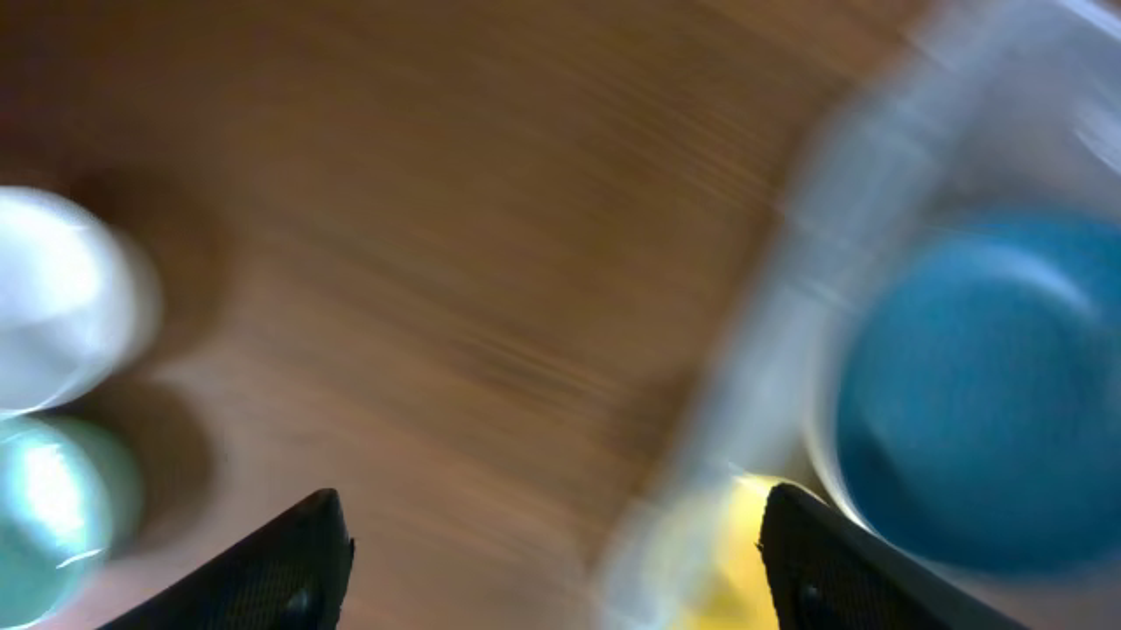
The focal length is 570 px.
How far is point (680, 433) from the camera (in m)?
0.37
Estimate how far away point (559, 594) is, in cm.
37.0
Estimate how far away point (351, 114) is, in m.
0.35
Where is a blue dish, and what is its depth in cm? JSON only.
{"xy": [978, 396], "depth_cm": 34.9}
